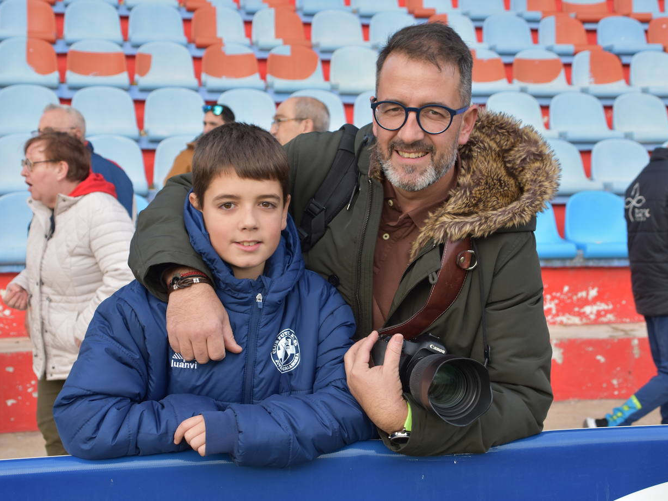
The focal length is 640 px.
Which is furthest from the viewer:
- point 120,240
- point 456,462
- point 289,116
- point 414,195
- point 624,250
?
point 624,250

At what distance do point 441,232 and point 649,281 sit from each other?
99.9 inches

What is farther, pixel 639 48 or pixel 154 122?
pixel 639 48

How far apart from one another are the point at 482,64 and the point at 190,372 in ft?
19.3

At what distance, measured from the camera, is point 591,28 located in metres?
7.52

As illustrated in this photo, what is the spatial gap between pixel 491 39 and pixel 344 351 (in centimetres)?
644

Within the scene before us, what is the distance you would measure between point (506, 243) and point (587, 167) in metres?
4.85

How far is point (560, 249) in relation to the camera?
174 inches

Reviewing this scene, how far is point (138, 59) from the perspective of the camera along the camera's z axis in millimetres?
5898

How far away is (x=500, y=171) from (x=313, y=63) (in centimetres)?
488

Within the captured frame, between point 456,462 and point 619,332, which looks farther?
point 619,332

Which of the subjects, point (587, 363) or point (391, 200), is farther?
point (587, 363)

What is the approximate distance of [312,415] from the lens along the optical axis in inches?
47.3

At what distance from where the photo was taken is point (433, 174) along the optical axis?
1585mm

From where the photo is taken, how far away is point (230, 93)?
218 inches

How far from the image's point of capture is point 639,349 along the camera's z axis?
13.8 feet

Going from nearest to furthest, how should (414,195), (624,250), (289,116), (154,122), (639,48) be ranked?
(414,195) < (289,116) < (624,250) < (154,122) < (639,48)

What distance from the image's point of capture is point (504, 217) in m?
1.42

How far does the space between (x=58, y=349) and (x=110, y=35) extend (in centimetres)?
459

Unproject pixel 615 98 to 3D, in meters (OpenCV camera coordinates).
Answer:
(2.93, -1.59, 6.63)

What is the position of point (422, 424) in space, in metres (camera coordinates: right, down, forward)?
(0.17, 0.33, 1.21)

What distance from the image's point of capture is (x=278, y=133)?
387 cm

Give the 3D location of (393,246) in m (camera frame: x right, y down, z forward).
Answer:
(0.16, -0.01, 1.68)
